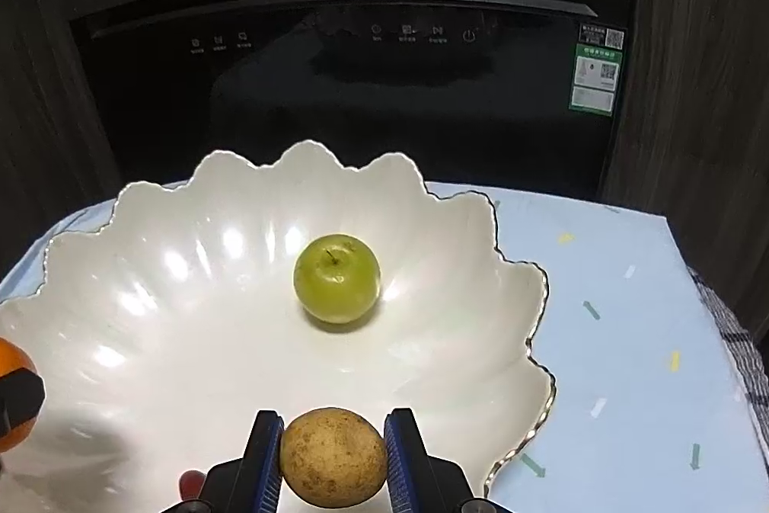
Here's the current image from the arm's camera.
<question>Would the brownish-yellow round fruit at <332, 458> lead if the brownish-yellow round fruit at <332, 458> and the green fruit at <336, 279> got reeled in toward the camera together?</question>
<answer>yes</answer>
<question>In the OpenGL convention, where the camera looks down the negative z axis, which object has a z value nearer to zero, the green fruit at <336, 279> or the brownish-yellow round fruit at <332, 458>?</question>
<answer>the brownish-yellow round fruit</answer>
